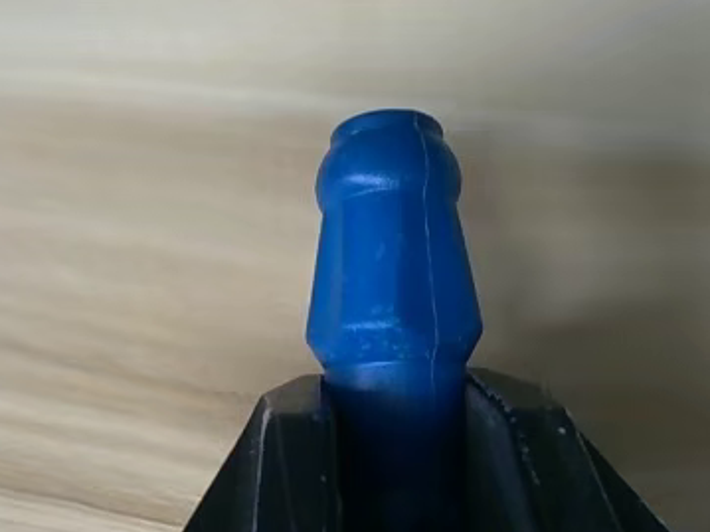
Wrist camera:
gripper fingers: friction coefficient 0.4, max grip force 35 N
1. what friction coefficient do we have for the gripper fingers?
The gripper fingers' friction coefficient is 0.4.
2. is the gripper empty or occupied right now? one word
Occupied
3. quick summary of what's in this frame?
A blue plastic piece that looks like a tool handle is held between two black gripper fingers above a light wood-grain surface.
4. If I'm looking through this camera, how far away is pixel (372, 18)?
approx. 17.0cm
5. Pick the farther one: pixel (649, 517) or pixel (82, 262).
pixel (82, 262)
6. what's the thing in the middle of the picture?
It's a blue plastic piece with flat facets and a rounded end, probably a screwdriver handle.
